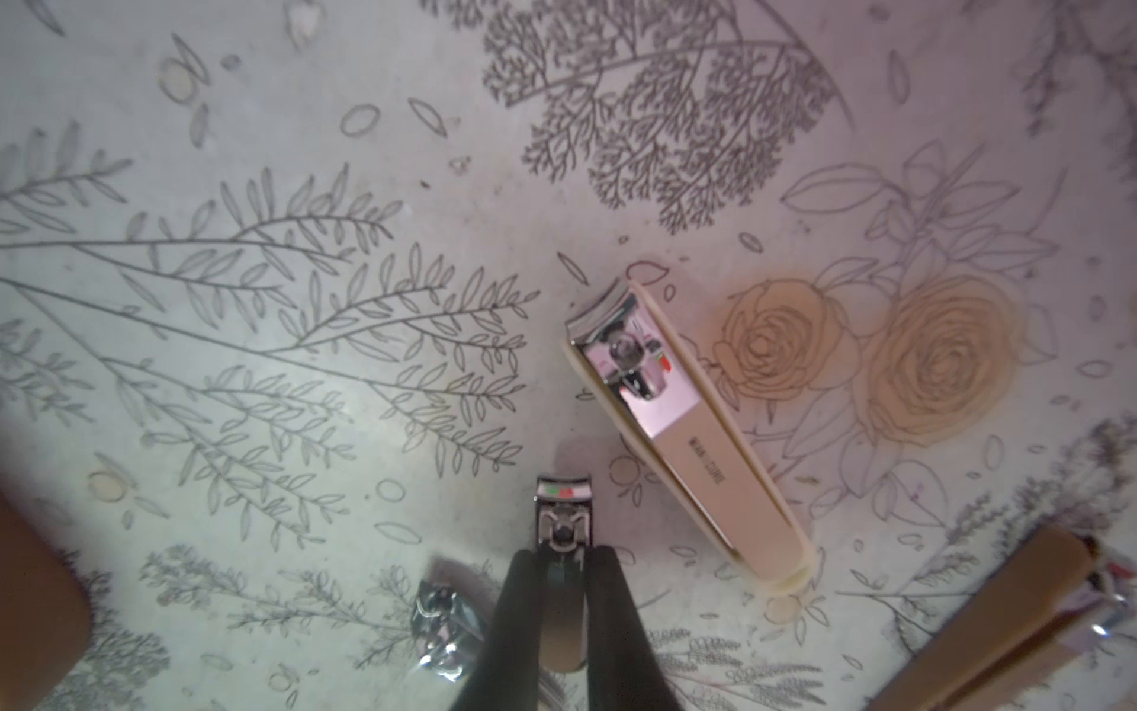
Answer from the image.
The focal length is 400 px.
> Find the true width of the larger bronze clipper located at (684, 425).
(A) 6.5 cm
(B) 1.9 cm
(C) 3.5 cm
(B) 1.9 cm
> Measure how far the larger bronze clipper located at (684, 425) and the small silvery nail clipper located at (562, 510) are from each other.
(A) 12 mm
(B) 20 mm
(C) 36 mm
(C) 36 mm
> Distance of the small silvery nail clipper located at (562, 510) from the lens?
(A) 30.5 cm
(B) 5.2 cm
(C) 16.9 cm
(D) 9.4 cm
(D) 9.4 cm
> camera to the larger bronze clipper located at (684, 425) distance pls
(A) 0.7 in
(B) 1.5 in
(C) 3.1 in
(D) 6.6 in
(C) 3.1 in
